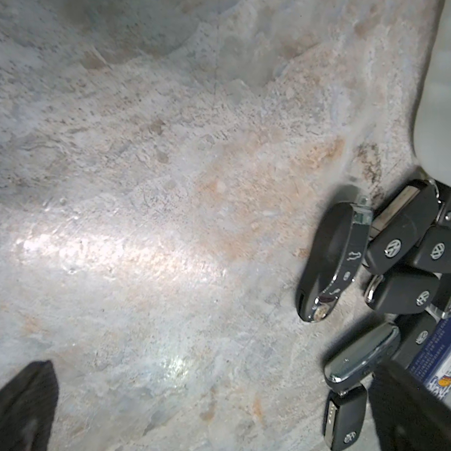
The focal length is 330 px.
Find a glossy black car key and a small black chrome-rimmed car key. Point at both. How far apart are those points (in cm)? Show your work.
Glossy black car key: pixel (437, 255), depth: about 24.0 cm
Small black chrome-rimmed car key: pixel (342, 235), depth: about 19.2 cm
Difference in the image plane: about 9.0 cm
Depth difference = 24.0 - 19.2 = 4.8 cm
Total distance = sqrt(difference in the image plane^2 + depth difference^2) = sqrt(9.0^2 + 4.8^2) = 10.2 cm
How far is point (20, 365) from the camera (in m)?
0.156
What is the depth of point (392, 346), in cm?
25.4
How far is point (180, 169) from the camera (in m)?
0.153
